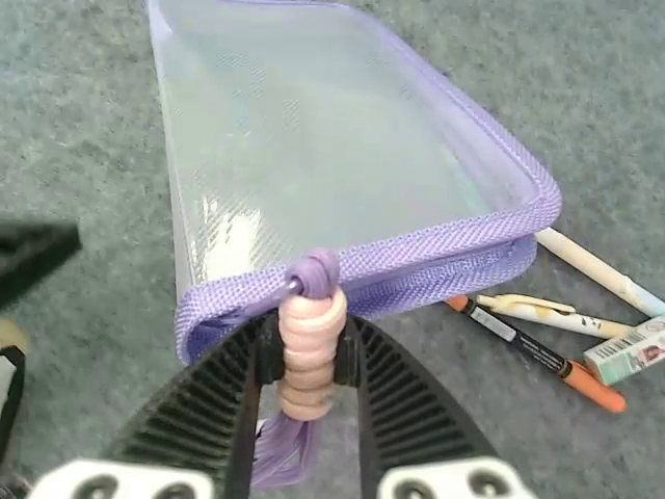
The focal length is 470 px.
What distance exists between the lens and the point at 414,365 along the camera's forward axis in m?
0.106

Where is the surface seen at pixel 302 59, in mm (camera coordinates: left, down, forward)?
(23, -113, 279)

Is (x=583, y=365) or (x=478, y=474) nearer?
(x=478, y=474)

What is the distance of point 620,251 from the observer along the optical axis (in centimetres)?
29.7

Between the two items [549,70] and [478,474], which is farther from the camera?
[549,70]

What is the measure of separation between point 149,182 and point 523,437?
0.267m

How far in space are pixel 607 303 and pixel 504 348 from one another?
72mm

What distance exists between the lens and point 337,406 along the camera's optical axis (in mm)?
275

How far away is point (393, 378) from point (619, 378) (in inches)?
9.02

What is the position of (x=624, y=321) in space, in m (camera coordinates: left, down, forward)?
(-0.176, 0.044, 0.293)

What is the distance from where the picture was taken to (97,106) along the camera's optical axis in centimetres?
27.3

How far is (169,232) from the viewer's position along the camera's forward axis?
27.2 centimetres

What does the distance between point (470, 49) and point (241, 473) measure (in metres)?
0.287

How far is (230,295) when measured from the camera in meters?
0.133

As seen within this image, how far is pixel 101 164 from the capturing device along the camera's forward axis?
271 millimetres

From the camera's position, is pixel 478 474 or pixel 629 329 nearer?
pixel 478 474

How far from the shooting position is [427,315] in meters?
0.282

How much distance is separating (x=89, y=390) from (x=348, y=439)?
5.84 inches

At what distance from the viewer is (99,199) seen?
0.886 ft

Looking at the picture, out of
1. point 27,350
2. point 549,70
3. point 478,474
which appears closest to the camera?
point 478,474

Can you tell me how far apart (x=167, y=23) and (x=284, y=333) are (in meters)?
0.242

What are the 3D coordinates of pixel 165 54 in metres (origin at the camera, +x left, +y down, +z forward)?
(0.103, -0.114, 0.275)

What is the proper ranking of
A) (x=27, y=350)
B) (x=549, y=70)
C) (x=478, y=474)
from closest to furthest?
(x=478, y=474) → (x=27, y=350) → (x=549, y=70)
